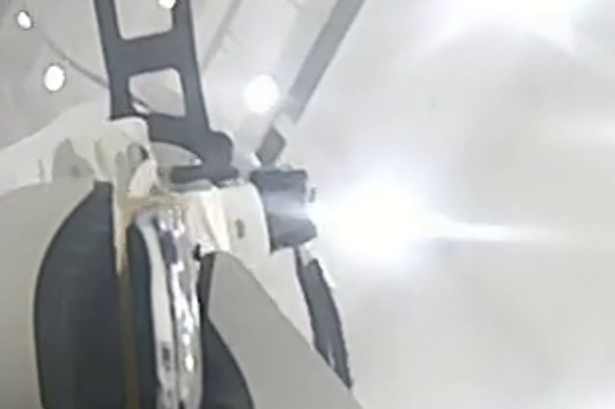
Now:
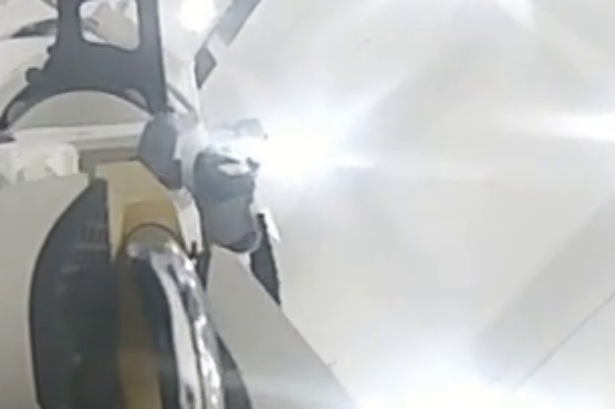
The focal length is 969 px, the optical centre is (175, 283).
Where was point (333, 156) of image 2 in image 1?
[410, 226]
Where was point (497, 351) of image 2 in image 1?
[607, 401]
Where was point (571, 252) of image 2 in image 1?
out of view
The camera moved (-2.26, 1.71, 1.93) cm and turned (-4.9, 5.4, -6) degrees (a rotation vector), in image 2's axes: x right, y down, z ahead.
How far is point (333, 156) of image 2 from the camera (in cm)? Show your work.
Same point in image 1: (410, 226)
Lens distortion: small
Corrected for the turn = (410, 226) rotated by (4.9, -5.4, 6) degrees = (326, 164)
Disparity in y = 164 - 156 = 8 px, too small to triangulate
Depth by eye ≈ 561.2 cm
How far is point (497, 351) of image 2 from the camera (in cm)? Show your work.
Same point in image 1: (607, 401)
Lens distortion: small
Corrected for the turn = (607, 401) rotated by (4.9, -5.4, 6) degrees = (489, 353)
Disparity in x = 489 - 497 = -8 px, too small to triangulate
Depth by eye ≈ 491.7 cm
